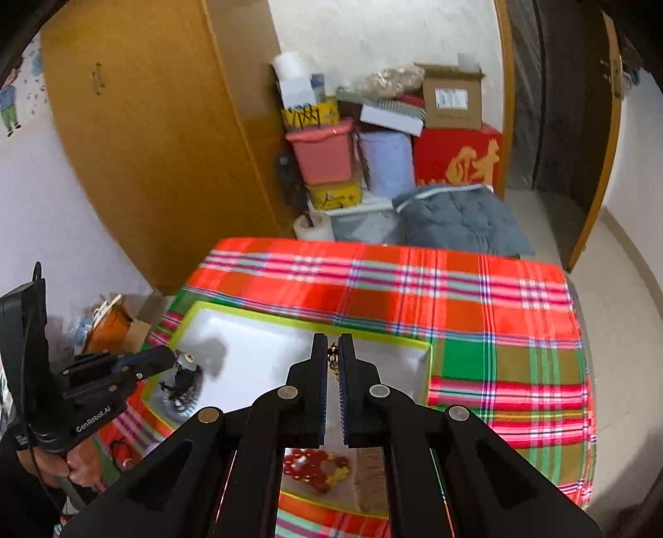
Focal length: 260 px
**Checking: how far is the surface at (479, 294) from my camera right now? (Unit: cm) Answer in a sentence.**
The scene depth at the surface at (479, 294) is 25.9 centimetres.

**How far is it from the surface at (406, 416) over to the surface at (229, 131)? (Unit: cm) Answer in a sentence.**
The 3D distance between the surface at (406, 416) and the surface at (229, 131) comes to 67.0 centimetres.

**Can you estimate how far the surface at (475, 335) is from the surface at (479, 294)? (Unit: cm) Answer in a sentence.**
The estimated distance from the surface at (475, 335) to the surface at (479, 294) is 5.5 centimetres.

**depth of the surface at (475, 335)
(Unit: cm) Answer in a sentence.**
The camera sees the surface at (475, 335) at a depth of 22.9 centimetres.

**closer to camera: the surface at (167, 377) or the surface at (406, 416)? Answer in a sentence.**
Checking the surface at (167, 377) against the surface at (406, 416), the one with less depth is the surface at (406, 416).

**Say whether the surface at (241, 203) is located less than 100 centimetres from the camera that shot this. Write 1 for yes and 0 for no.**
1

